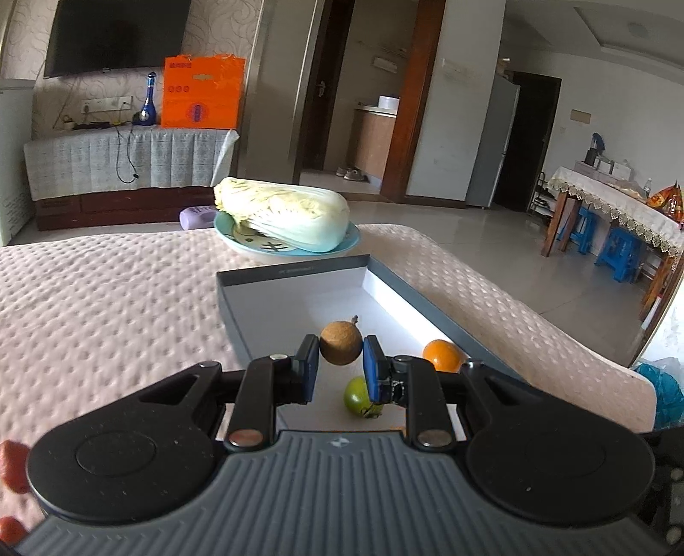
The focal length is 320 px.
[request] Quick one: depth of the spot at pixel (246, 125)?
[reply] Roughly 183 centimeters from the viewpoint.
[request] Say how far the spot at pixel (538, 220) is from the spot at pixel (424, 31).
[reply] About 276 centimeters.
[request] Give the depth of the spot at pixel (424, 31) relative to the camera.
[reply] Around 204 centimeters.
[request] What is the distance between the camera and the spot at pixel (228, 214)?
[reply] 44 centimeters or so.
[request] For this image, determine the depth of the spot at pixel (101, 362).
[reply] It's 20 centimeters away.
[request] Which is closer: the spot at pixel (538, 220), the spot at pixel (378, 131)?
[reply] The spot at pixel (378, 131) is closest.
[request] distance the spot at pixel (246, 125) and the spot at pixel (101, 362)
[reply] About 195 centimeters apart.
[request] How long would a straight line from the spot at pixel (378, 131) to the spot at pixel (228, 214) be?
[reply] 297 centimeters or so.
